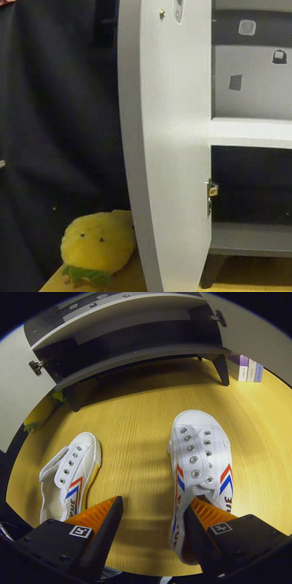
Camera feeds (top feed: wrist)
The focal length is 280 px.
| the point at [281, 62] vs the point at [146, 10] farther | the point at [281, 62] |
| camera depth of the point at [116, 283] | 50.1 centimetres |
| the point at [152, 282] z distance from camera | 19.5 centimetres |
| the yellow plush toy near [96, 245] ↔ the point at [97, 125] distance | 45.2 centimetres |
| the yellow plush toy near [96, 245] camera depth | 52.6 centimetres |
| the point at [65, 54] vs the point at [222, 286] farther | the point at [65, 54] |
